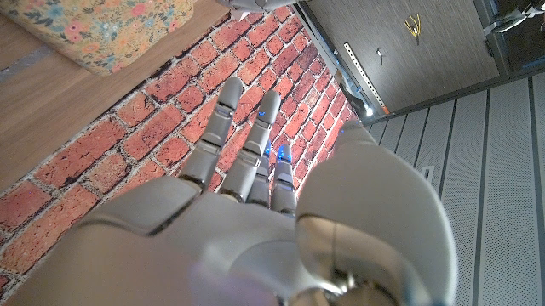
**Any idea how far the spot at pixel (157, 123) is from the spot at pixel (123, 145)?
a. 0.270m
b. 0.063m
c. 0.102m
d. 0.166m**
c

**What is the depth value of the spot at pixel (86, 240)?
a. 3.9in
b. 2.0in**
b

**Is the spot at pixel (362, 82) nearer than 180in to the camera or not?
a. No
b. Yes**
b

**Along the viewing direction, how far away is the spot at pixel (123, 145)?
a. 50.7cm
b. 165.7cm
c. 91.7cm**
a

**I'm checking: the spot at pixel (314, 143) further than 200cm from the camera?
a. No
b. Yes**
a

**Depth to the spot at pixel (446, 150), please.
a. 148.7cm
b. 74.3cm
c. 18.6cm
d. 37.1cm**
a

